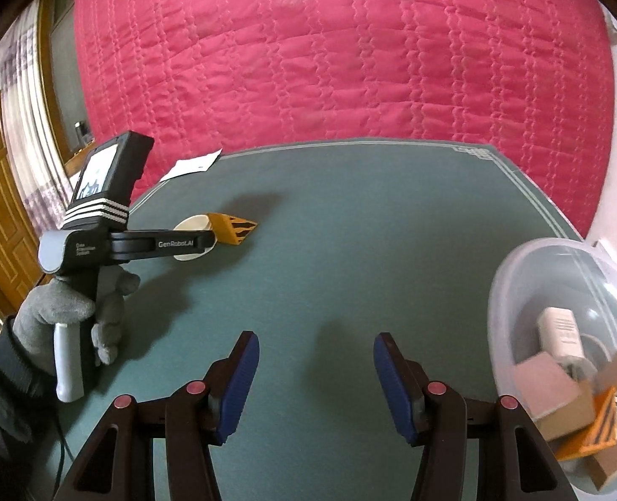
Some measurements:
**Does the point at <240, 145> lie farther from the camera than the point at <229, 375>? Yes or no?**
yes

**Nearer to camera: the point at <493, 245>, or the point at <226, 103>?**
The point at <493, 245>, it seems.

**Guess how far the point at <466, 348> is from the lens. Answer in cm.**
Maybe 14.0 centimetres.

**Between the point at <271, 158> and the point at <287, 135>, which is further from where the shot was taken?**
The farther one is the point at <287, 135>.

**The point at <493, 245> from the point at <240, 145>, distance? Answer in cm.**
approx 58.9 centimetres

